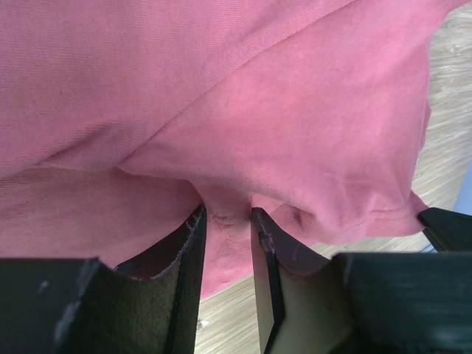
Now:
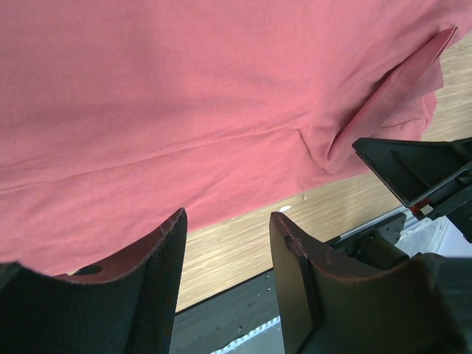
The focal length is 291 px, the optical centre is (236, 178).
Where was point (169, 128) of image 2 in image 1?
out of view
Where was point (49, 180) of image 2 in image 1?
out of view
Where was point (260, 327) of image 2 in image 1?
out of view
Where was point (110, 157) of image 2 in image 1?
out of view
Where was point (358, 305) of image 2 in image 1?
on the gripper
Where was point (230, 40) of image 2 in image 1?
out of view
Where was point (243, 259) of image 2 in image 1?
out of view
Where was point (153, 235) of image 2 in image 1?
on the gripper
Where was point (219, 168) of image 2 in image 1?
out of view
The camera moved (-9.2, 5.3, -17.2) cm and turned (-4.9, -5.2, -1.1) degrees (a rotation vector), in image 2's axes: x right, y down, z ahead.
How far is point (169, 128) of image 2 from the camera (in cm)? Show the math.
Match in image 1: out of view, so can't triangulate
Estimated depth ≈ 23.8 cm
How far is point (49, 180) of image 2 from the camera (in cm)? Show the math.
Match in image 1: out of view, so can't triangulate
Estimated depth ≈ 21.0 cm
